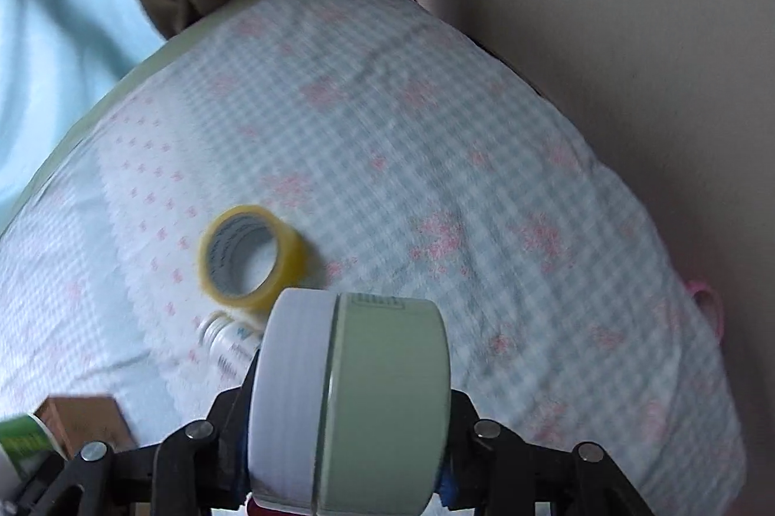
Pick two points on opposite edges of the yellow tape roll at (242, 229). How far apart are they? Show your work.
True span: about 9.8 cm
Edge pixels: (219, 302), (279, 219)
Apparent span = sqrt((279 - 219)^2 + (302 - 219)^2) = 102 px
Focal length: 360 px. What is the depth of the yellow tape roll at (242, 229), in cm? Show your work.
Distance = focal length * true span / apparent span = 360 * 9.8 / 102 = 34.6 cm
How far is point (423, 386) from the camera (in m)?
0.079
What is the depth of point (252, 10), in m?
0.461
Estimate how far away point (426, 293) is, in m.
0.317
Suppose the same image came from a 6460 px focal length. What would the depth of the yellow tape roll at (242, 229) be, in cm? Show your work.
Distance = focal length * true span / apparent span = 6460 * 9.8 / 102 = 620.7 cm
